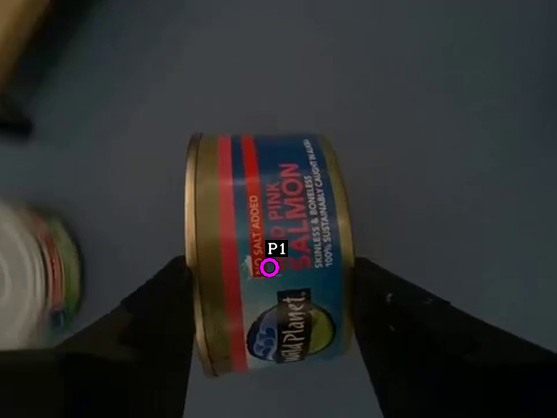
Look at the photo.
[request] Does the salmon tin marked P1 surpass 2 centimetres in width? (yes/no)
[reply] yes
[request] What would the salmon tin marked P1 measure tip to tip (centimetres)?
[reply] 6.8 centimetres
